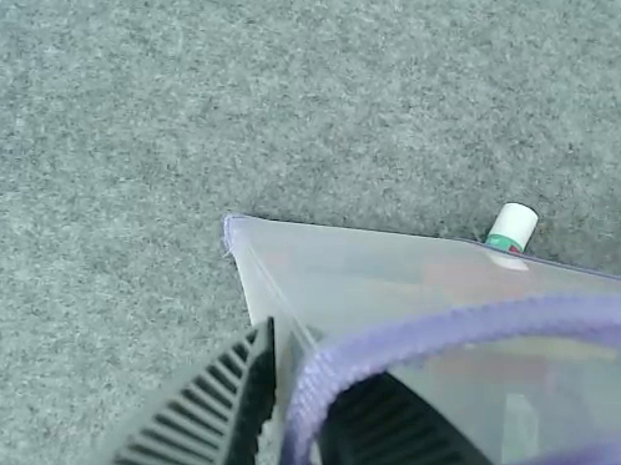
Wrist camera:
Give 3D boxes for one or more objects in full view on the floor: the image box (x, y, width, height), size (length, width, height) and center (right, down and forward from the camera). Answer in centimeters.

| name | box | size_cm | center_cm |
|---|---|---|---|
| white green glue stick | [485, 203, 54, 50] | [3.1, 1.9, 2.7] | [10.6, 0.0, 29.9] |

